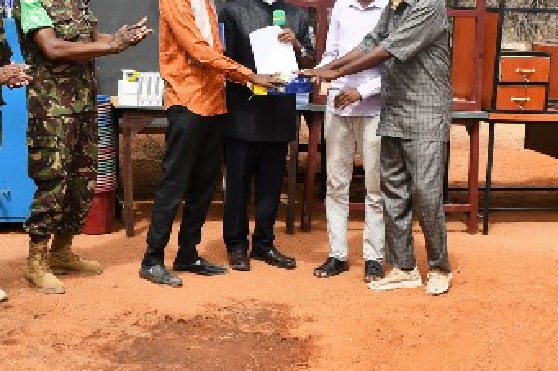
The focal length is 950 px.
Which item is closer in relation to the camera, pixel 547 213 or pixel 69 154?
pixel 69 154

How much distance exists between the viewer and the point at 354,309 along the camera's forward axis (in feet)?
18.5

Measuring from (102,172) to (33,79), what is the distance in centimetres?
200

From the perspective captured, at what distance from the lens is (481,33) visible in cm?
751

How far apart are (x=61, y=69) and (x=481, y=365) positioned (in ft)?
9.55

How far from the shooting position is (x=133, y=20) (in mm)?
8315

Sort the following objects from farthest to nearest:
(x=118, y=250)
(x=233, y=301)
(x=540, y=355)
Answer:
(x=118, y=250)
(x=233, y=301)
(x=540, y=355)

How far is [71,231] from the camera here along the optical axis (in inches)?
240

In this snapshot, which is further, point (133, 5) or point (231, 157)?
point (133, 5)

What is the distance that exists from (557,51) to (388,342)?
385 cm

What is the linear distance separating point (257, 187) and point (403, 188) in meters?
1.04

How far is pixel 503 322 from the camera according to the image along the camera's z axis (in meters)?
5.39

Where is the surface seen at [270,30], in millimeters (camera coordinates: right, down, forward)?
(-54, -996, 6058)

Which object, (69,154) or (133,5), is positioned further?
(133,5)

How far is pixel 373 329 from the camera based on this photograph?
5.26m

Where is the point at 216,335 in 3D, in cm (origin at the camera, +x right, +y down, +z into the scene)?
(-34, 82, 519)

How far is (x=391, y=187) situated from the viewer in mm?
6075

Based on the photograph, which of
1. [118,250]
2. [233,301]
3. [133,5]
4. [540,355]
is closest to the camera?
[540,355]

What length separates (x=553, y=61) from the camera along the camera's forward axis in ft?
26.1

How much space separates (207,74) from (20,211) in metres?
2.48

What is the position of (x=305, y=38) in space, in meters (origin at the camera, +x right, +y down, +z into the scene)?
(0.18, -1.01, 6.50)

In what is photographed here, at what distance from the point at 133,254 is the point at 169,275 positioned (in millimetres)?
878

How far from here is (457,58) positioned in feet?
25.2
